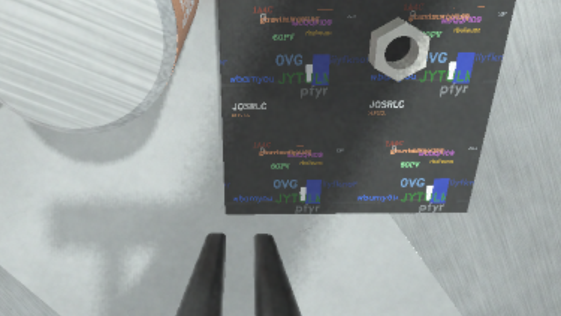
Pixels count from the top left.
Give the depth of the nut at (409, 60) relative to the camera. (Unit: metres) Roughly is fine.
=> 0.27 metres
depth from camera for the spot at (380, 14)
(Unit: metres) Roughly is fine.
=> 0.26 metres
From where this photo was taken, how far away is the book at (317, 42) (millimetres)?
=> 267 millimetres
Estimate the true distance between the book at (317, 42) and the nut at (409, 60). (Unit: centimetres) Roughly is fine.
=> 5 centimetres
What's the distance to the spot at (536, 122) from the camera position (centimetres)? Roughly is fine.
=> 31 centimetres
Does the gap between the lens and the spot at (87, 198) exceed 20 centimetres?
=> Yes
